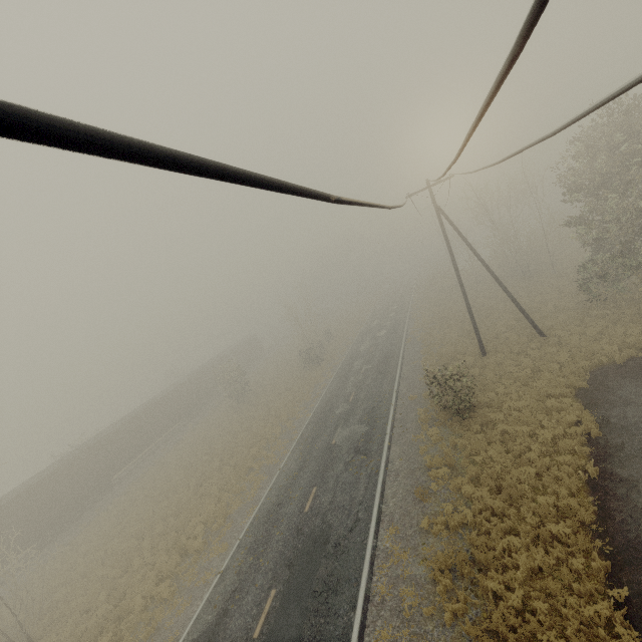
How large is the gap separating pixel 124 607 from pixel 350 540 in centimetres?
1144

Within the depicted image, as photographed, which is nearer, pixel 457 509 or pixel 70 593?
pixel 457 509

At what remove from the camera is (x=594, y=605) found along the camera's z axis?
747cm

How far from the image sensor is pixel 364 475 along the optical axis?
626 inches

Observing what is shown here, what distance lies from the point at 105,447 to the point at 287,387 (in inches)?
705

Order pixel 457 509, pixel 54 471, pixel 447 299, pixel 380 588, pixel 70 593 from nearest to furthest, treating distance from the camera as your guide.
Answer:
pixel 380 588
pixel 457 509
pixel 70 593
pixel 54 471
pixel 447 299

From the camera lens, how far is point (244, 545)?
1527cm

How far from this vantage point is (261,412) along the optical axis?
31.8 m

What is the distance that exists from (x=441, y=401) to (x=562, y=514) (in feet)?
24.5

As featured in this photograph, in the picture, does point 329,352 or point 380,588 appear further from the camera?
point 329,352

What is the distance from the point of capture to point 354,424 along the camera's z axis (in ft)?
68.8

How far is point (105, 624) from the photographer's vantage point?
14.6 meters

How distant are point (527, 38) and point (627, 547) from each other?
42.1 ft

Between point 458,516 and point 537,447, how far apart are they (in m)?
4.43

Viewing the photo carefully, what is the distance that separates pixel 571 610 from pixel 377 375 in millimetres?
19417

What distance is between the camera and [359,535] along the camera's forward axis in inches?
502

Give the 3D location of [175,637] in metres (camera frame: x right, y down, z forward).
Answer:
(-5.69, 12.33, 12.51)

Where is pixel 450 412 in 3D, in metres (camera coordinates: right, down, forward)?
(7.24, 5.12, 17.89)

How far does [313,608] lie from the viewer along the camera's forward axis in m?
10.8

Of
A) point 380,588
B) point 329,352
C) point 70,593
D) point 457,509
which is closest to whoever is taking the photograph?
point 380,588

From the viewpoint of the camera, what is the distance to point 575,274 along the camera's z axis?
27.3 meters

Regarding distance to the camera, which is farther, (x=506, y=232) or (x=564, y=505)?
(x=506, y=232)
